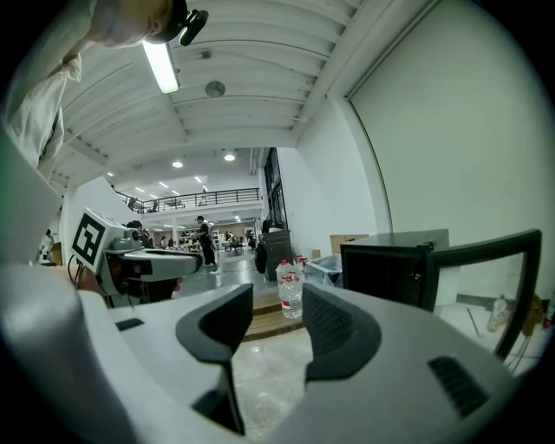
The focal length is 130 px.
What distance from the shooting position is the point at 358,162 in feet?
3.452

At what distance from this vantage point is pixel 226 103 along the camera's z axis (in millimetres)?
1353

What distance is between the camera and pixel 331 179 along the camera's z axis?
1.486m

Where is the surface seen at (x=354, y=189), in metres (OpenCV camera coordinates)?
(0.751, -0.276, 1.159)

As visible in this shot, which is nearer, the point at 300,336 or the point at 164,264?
the point at 164,264

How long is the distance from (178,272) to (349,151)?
1.509 m

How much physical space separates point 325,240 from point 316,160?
1136mm

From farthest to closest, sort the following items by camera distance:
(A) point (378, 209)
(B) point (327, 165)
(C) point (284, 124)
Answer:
(C) point (284, 124) → (B) point (327, 165) → (A) point (378, 209)

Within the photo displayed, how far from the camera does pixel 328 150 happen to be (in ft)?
4.770

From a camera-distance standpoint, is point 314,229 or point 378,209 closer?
point 378,209

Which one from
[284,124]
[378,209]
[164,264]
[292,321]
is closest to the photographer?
[164,264]

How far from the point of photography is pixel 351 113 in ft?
3.622

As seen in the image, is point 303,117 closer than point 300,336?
No

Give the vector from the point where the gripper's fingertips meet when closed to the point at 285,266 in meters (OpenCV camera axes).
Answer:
(0.114, 0.610, 1.581)

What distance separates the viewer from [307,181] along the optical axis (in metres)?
2.066

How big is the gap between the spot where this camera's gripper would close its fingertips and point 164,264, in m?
0.131

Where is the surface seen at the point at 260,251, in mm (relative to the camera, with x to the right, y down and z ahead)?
(-261, 522, 1923)

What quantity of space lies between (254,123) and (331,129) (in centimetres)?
125.7

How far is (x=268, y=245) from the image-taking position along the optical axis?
7.048 feet

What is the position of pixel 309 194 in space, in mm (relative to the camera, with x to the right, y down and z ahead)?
(511, -373, 2071)

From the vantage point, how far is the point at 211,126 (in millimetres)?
1682

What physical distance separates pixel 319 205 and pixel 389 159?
1057 mm

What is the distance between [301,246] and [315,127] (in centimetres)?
207.0

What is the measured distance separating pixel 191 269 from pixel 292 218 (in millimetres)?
2707

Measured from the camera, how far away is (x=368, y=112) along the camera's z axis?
3.132ft

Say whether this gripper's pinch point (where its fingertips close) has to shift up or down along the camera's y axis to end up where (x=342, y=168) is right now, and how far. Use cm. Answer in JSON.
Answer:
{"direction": "up", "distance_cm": 58.6}

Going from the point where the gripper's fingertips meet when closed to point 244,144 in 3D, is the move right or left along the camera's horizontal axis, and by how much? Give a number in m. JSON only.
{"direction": "left", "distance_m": 0.568}
